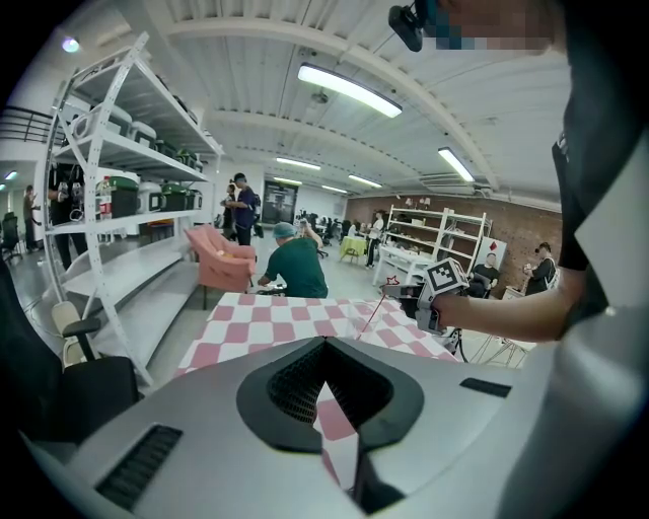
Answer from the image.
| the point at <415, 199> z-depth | 429cm |
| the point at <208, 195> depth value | 427cm |
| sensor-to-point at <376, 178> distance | 502cm |
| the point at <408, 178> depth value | 398cm |
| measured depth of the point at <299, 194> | 540cm |
